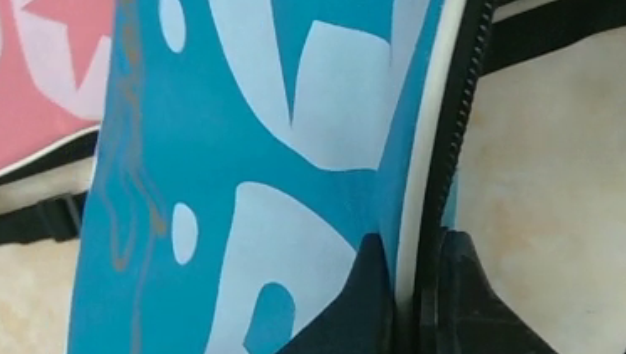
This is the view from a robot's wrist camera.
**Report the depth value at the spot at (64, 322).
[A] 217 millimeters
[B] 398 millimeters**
B

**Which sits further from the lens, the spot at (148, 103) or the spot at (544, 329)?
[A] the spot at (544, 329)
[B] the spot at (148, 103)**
A

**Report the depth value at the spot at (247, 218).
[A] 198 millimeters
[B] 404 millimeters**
A

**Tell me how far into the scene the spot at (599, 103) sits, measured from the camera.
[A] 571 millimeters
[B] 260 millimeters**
B

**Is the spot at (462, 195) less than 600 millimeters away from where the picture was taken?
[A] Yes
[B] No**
A

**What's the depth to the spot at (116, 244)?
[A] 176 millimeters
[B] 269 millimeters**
B

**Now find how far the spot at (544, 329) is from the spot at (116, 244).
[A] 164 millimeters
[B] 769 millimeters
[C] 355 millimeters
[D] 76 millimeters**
A

